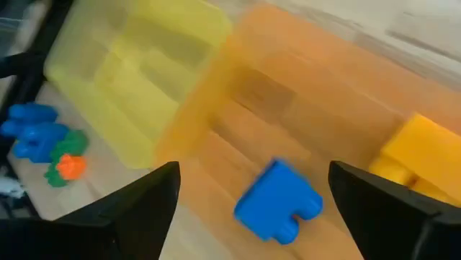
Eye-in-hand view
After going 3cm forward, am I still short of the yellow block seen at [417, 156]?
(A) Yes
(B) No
A
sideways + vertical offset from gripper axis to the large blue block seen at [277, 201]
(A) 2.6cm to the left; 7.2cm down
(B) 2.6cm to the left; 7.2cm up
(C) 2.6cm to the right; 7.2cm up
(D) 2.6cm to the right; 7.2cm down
D
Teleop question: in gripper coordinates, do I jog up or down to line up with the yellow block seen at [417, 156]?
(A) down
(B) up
A
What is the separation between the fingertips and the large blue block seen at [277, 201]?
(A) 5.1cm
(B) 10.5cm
B
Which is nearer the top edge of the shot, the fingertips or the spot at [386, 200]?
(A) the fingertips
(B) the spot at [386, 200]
A
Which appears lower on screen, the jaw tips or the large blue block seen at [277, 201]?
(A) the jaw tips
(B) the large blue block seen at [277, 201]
B
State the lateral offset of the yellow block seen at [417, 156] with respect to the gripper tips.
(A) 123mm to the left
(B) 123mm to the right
B
